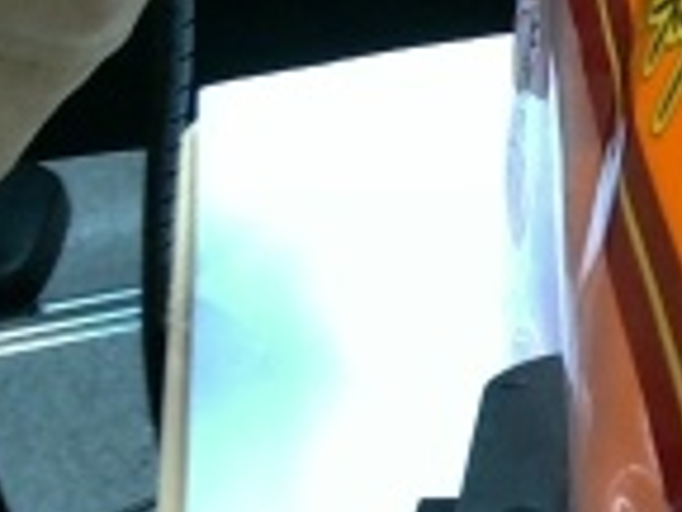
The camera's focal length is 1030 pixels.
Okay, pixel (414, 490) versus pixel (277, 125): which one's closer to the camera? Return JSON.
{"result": "pixel (414, 490)"}

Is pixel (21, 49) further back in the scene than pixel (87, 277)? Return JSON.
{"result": false}

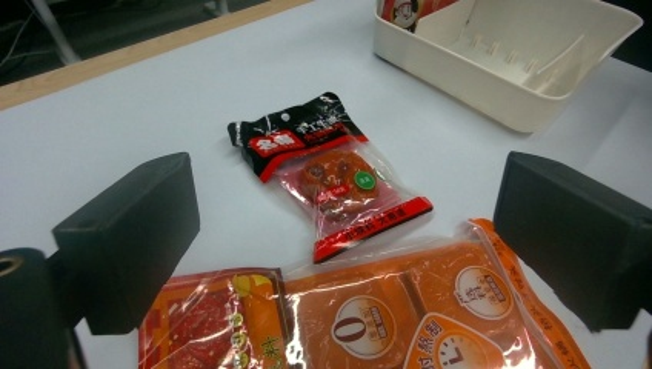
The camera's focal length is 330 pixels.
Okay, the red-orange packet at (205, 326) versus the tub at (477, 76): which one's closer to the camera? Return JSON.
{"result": "red-orange packet"}

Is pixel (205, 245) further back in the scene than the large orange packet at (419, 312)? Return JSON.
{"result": true}

